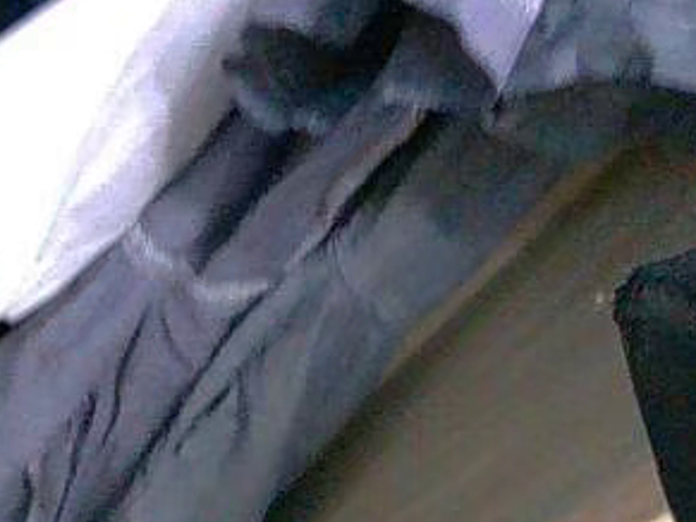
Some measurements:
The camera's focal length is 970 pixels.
The grey trousers at [230, 389] is how far from the camera? [m]
Answer:
0.401 metres
What's the z-distance of the spot at [352, 15] from the camera? [m]
Answer:
0.236 metres
What's the 3D distance the spot at [99, 456] to the grey trousers at [230, 389]? [m]
Answer:
0.077 metres
The spot at [214, 434] is how far from the camera? [m]
Answer:
0.407 metres
The spot at [99, 456] is further than the spot at [479, 46] by how much? [m]
Answer:
0.220 metres
